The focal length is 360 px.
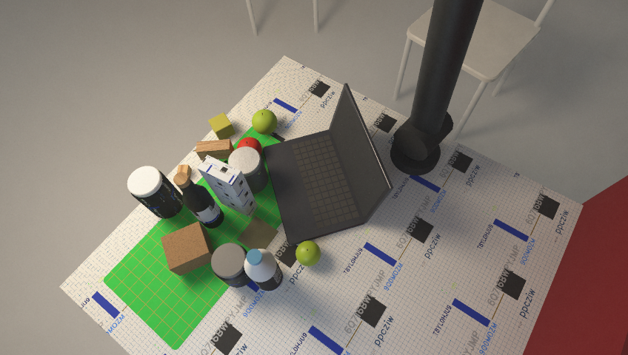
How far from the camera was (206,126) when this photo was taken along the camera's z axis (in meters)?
1.955

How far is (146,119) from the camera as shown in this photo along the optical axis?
1995 mm

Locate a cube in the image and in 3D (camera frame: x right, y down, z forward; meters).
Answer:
[221, 126], at (-0.262, -0.144, 1.026)

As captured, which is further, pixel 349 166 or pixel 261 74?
pixel 261 74

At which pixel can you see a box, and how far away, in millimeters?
[228, 185], 786 millimeters

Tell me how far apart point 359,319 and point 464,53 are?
60.3 cm

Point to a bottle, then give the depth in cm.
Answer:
(199, 201), 81.1 cm

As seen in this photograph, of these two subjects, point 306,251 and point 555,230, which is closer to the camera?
point 306,251

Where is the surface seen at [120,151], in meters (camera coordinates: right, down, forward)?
(-1.022, -0.135, 1.905)

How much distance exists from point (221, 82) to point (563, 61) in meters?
1.965

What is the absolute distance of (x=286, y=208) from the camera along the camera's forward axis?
0.945 m

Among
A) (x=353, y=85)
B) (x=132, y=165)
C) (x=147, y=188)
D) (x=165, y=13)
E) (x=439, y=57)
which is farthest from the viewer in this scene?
(x=165, y=13)

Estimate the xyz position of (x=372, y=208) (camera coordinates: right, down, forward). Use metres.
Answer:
(0.139, 0.075, 0.862)

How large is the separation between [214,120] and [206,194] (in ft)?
0.965

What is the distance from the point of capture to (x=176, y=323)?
2.751 ft

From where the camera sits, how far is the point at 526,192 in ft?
3.121

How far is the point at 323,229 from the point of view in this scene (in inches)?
36.01

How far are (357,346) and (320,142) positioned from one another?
53.6cm

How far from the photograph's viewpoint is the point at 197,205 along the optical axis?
2.668ft

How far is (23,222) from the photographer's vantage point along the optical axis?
5.720 ft
